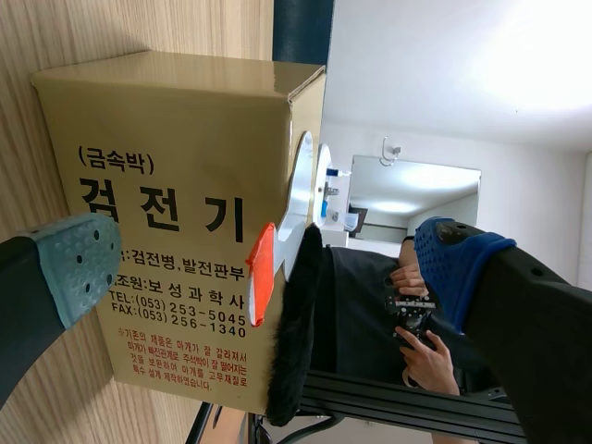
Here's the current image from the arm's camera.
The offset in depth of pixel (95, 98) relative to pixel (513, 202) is -2.594 meters.
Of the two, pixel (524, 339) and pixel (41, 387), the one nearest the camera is pixel (524, 339).
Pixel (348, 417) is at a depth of 0.884 meters.
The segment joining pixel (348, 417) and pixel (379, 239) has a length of 2.568 meters.
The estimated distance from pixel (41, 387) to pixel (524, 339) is 0.200 meters.
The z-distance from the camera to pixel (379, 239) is 3.359 meters.
